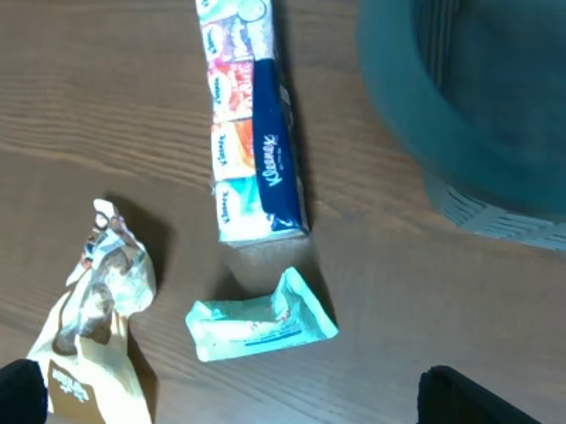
<question>What side-to-side motion aligns the claw with the pale green packet?</question>
<answer>0.035 metres right</answer>
<question>Give the along-axis distance from the fingertip plane to the pale green packet.</question>
<answer>0.231 metres</answer>
